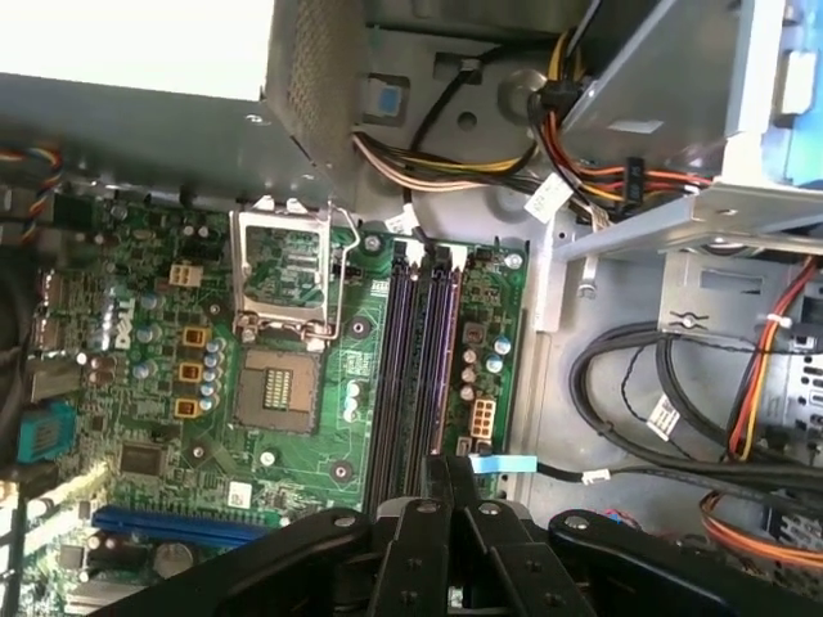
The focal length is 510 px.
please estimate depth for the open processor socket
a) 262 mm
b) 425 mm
a)
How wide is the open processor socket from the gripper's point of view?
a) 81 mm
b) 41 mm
b)
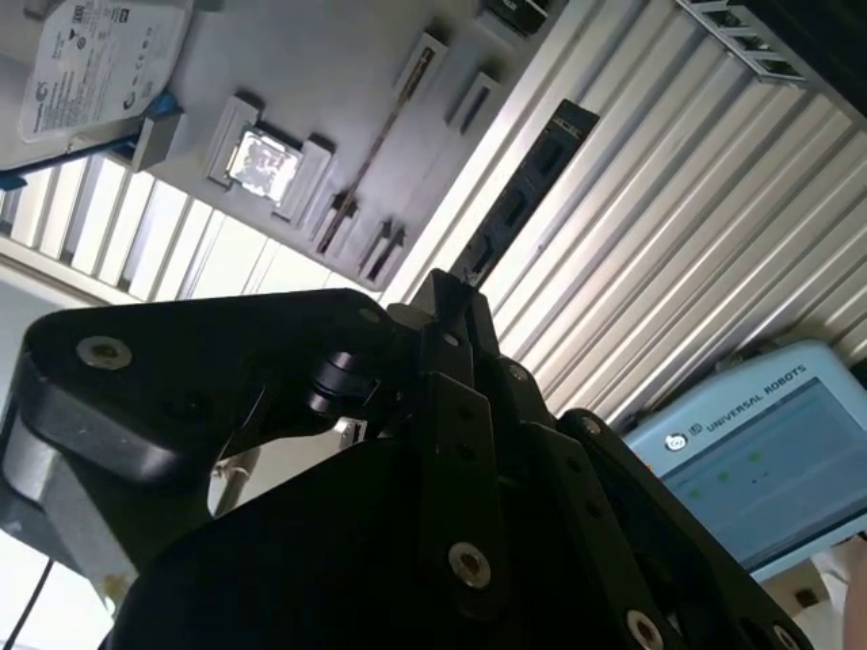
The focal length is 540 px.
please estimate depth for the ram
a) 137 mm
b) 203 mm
a)
